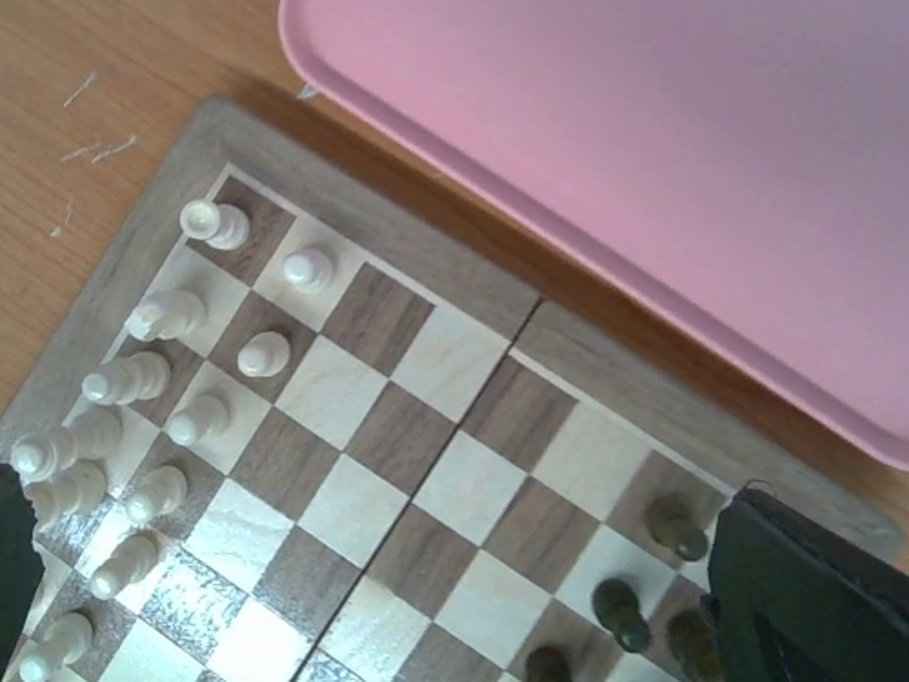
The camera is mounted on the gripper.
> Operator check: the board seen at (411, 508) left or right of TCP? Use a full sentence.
For alignment with the board, the direction of travel is right.
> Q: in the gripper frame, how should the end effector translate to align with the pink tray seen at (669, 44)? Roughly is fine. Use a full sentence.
To aim the arm at the pink tray, jog it 4 in to the right and 1 in up.
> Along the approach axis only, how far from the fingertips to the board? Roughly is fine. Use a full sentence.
Looking down the gripper's axis, the fingertips are behind the board by 5 in.
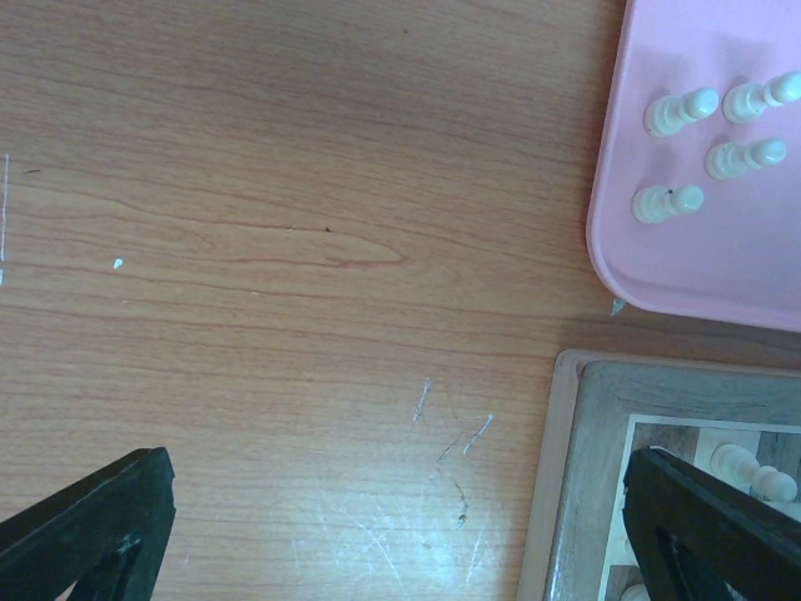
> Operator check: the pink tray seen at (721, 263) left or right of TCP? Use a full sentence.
For alignment with the pink tray, the direction of travel is right.
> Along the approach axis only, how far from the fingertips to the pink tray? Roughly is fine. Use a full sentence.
Looking down the gripper's axis, the fingertips are behind the pink tray by 5 in.
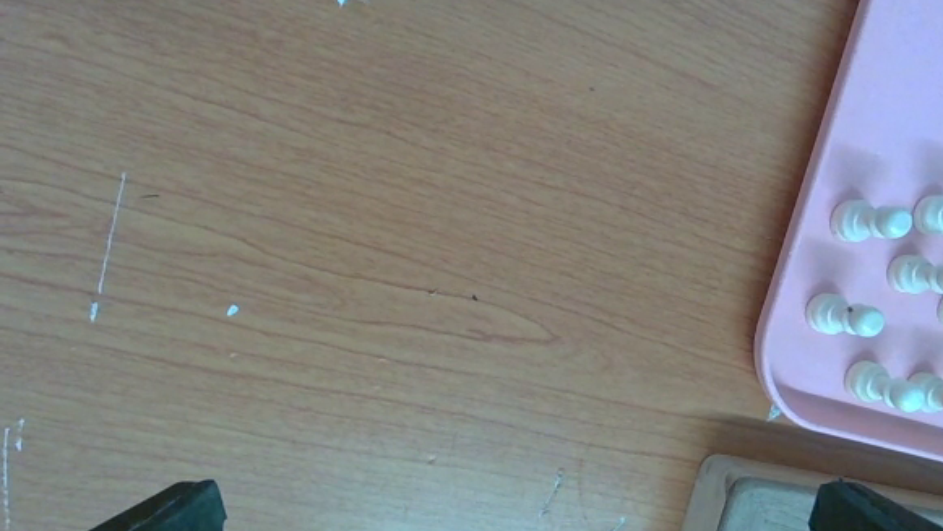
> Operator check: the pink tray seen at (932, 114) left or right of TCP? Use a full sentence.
For alignment with the pink tray, the direction of travel is right.
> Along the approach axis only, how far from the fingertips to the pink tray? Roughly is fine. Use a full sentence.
Looking down the gripper's axis, the fingertips are behind the pink tray by 7 in.
